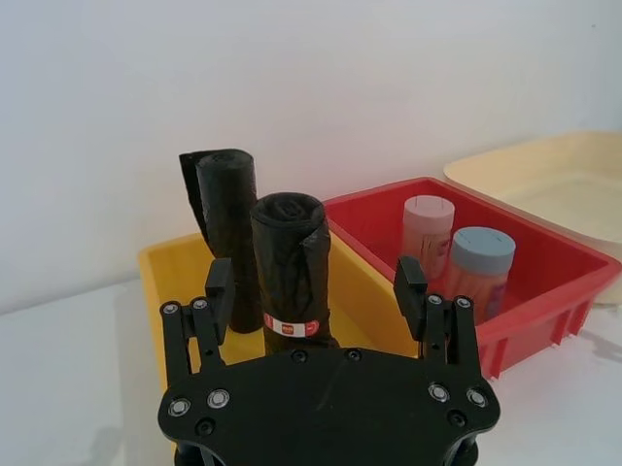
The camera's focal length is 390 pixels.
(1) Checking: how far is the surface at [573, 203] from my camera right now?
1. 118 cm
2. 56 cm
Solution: 2.
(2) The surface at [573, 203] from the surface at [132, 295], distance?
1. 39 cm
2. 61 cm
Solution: 2.
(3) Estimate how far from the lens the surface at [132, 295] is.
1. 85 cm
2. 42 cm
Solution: 2.
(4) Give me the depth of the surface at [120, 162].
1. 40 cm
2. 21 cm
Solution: 1.
